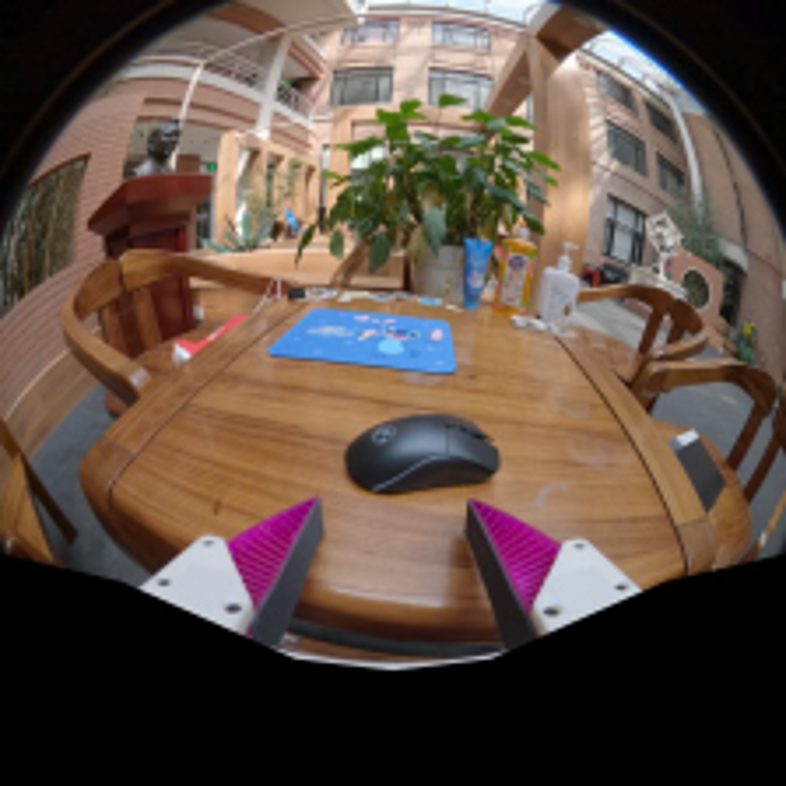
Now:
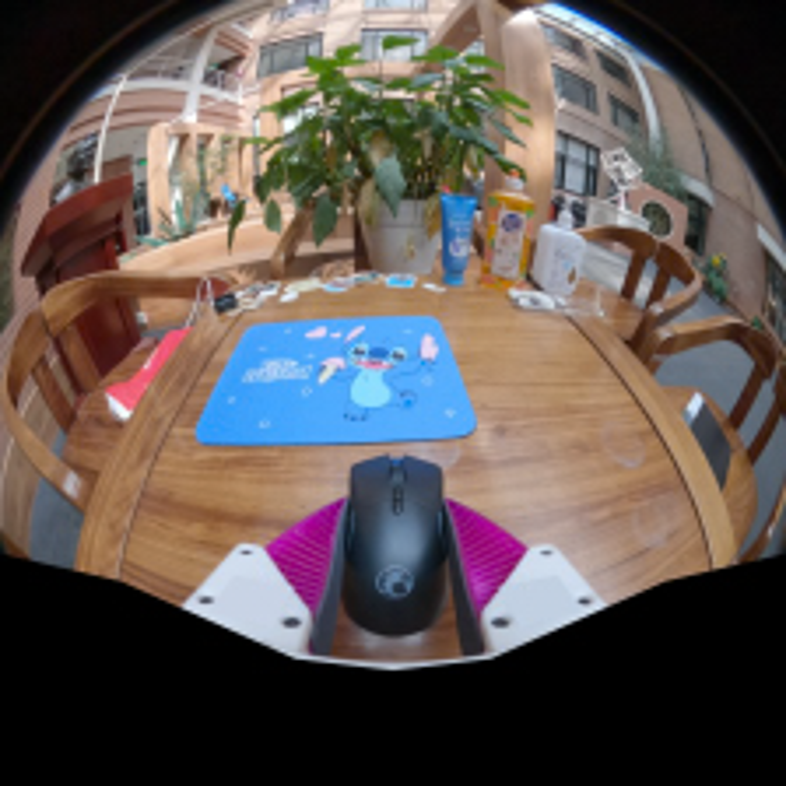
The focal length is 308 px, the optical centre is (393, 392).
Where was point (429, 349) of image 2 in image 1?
[437, 335]
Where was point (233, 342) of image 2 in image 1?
[300, 315]
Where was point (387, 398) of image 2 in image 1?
[401, 351]
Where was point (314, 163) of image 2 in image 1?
[376, 203]
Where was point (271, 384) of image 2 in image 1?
[325, 336]
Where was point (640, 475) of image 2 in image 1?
[582, 423]
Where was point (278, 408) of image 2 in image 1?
[329, 346]
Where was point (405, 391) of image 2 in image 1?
[413, 350]
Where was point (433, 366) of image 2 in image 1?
[437, 343]
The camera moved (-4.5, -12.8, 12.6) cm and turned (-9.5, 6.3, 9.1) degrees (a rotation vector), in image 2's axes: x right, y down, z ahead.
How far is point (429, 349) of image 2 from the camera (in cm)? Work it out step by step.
Match in image 1: (437, 335)
Lens distortion: small
With the camera's turn undone = (437, 335) rotated by (9.5, -6.3, -9.1) degrees = (390, 277)
Shift in y = 277 - 349 = -72 px
Pixels from centre = 277 - 392 = -115 px
Depth = (focal length * move down - pixels from centre * move ahead) / shift = (308 * (-12.8) - (-115) * 12.6) / (-72) = (-3942.4 - (-1449)) / (-72) = -2493.4 / (-72) = 34.6 cm
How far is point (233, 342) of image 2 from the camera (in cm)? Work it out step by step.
Match in image 1: (300, 315)
Lens distortion: too large to triangulate
Estimated depth ≈ 36.0 cm
